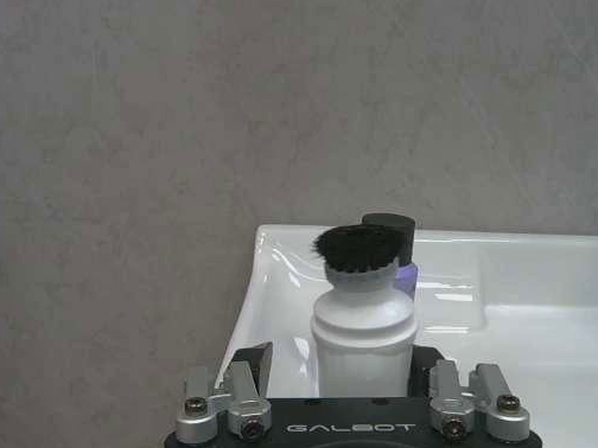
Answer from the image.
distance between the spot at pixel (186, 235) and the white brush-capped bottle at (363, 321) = 32.4 cm.
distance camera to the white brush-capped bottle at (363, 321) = 18.5 cm.
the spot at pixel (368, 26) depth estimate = 41.9 cm.
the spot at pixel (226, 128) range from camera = 44.6 cm.
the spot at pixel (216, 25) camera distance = 42.2 cm.
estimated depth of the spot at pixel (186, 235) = 47.6 cm.
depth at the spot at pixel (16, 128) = 45.2 cm.
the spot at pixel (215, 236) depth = 47.5 cm.
